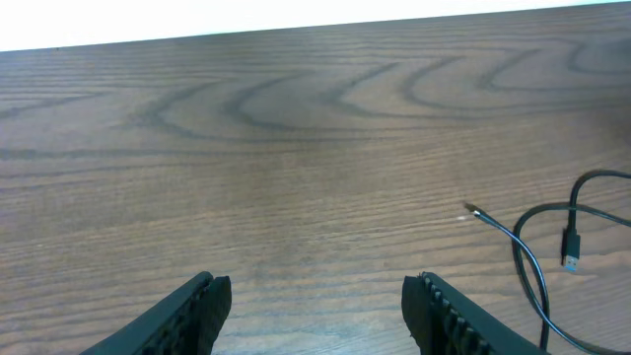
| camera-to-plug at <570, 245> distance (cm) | 35 |
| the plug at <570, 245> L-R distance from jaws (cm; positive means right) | 28 |
